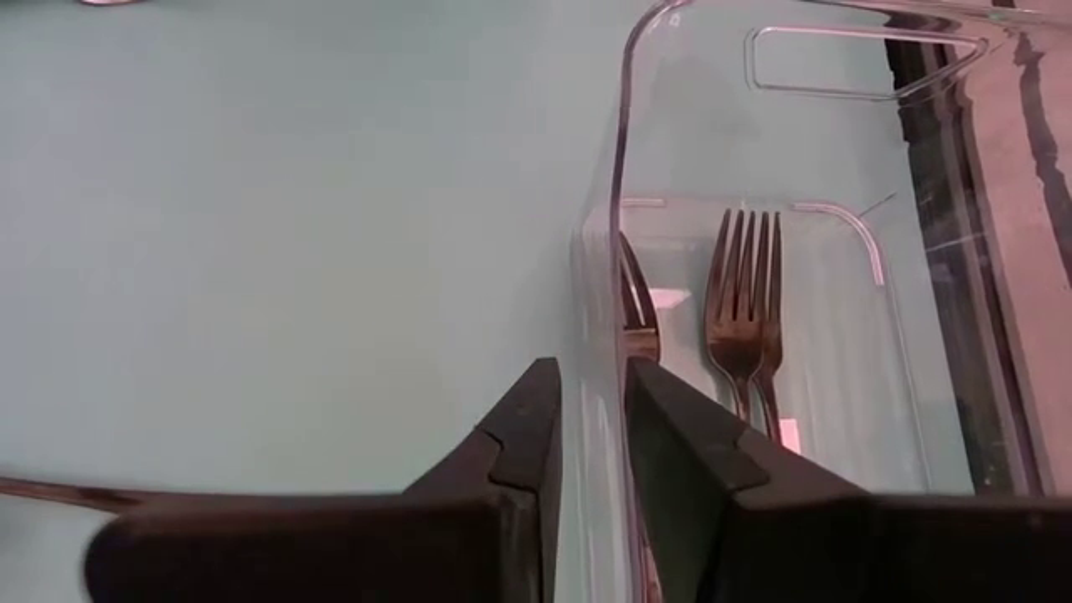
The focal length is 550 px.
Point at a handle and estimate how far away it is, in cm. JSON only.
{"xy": [974, 44], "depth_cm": 27.9}
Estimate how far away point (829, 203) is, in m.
0.261
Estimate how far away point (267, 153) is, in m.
0.230
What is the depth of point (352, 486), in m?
0.202
